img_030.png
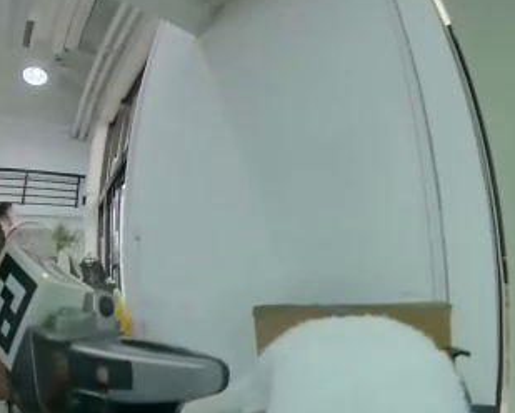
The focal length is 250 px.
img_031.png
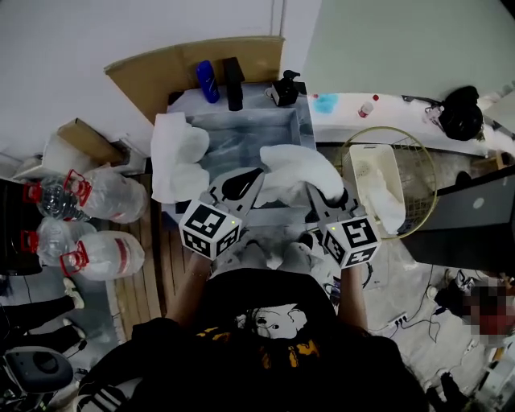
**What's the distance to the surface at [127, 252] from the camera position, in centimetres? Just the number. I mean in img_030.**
214.4

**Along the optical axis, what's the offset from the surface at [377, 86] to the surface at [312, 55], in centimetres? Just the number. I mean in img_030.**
21.4

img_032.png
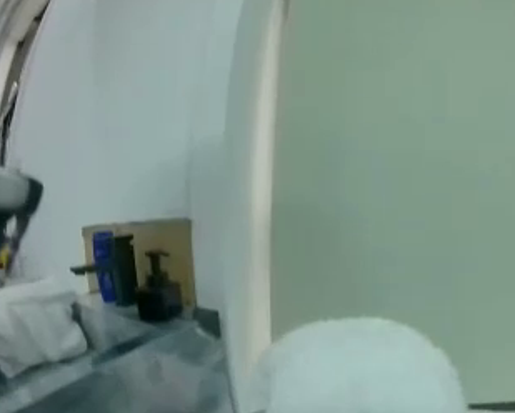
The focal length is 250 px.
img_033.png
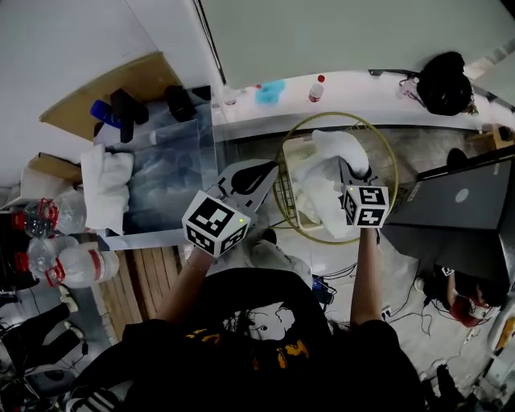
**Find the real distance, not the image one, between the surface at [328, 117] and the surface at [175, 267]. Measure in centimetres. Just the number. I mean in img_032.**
52.9

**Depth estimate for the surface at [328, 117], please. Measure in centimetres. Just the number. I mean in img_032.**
65.3

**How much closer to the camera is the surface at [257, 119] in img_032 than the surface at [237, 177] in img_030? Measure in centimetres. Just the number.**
33.0

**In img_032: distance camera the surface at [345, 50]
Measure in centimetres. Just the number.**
65.2

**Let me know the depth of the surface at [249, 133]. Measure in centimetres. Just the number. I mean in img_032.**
64.2

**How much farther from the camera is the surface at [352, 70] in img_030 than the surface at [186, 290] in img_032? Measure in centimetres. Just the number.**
10.1

